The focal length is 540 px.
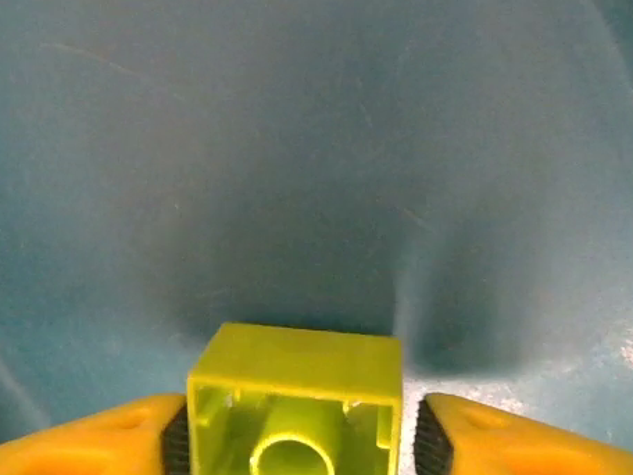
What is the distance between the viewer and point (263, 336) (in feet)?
0.31

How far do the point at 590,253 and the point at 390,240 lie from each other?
34 mm

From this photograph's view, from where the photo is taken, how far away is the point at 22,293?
4.11 inches

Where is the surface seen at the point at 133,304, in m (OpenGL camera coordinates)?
(-0.035, -0.013, -0.103)

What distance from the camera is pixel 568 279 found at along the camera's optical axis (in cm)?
9.5

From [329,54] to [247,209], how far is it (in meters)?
0.03

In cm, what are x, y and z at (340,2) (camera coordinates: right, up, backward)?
(0.4, 3.7, -8.3)

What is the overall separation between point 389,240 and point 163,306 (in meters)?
0.04

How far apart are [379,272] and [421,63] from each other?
0.04m

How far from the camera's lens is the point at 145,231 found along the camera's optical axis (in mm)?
98

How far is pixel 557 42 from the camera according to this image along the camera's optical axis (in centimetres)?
8.2

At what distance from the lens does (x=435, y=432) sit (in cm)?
8.6

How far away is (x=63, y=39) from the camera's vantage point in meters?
0.09

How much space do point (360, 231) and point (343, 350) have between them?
0.02 metres

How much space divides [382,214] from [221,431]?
0.149 ft

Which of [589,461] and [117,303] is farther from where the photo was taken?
[117,303]

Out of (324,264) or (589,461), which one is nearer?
(589,461)

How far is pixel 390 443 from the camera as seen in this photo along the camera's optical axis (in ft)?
0.27

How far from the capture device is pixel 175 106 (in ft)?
0.30

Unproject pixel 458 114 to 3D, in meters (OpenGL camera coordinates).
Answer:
(0.023, 0.020, -0.087)

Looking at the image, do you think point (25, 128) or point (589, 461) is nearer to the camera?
point (589, 461)
